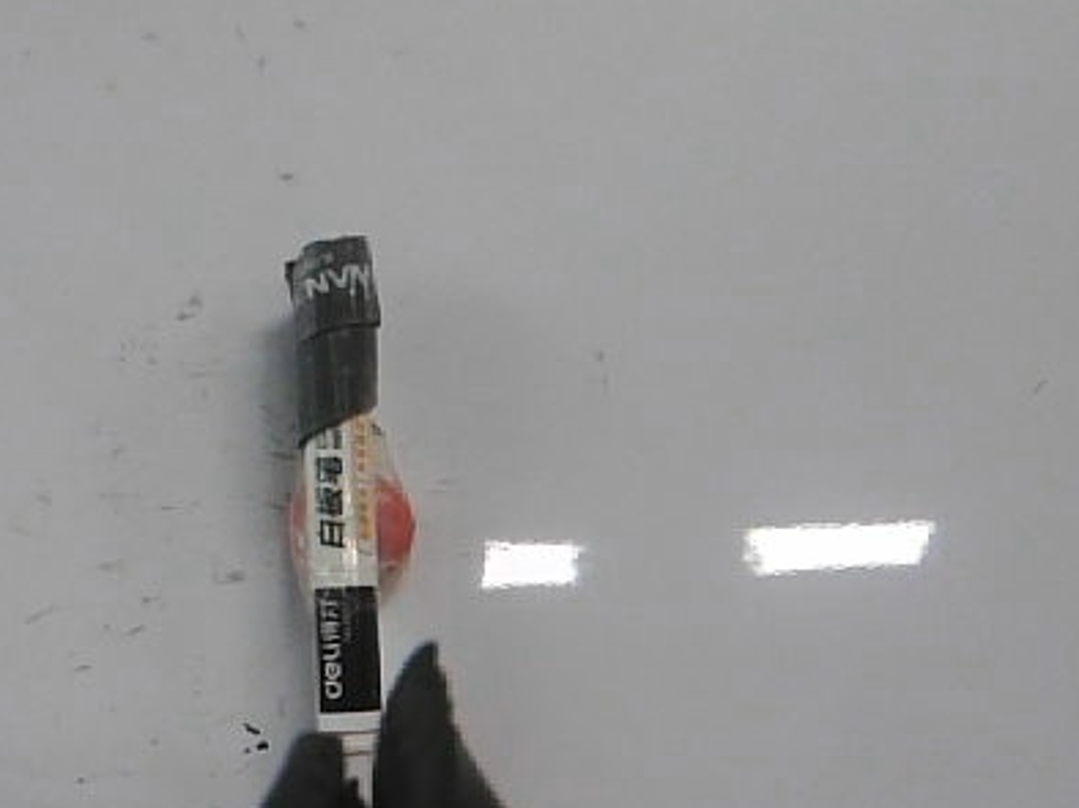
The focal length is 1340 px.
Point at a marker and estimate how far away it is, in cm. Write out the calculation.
Position in the image: (335, 299)
Edge pixels: (329, 240), (359, 754)
Size in the image = sqrt((359 - 329)**2 + (754 - 240)**2) = 515 px
Physical size ~ 11.8 cm
Distance = focal length * physical size / size in the image = 1340 * 11.8 / 515 = 30.7 cm
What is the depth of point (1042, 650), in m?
0.321
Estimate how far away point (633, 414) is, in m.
0.331
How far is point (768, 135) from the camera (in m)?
0.338
